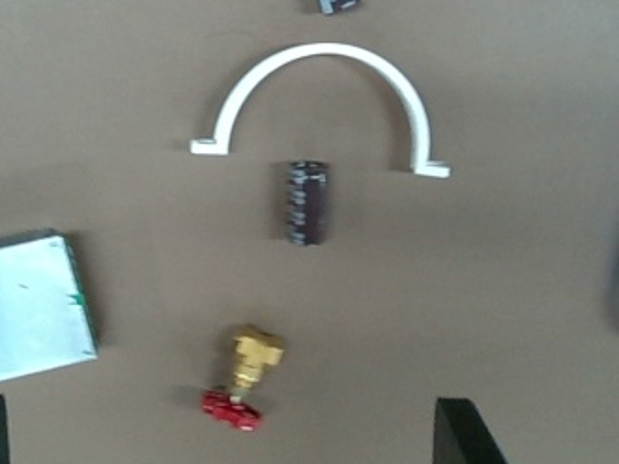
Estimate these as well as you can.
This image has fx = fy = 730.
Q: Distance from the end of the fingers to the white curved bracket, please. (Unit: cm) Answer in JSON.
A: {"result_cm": 38.2}
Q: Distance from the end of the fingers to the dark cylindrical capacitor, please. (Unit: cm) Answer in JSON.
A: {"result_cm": 39.0}
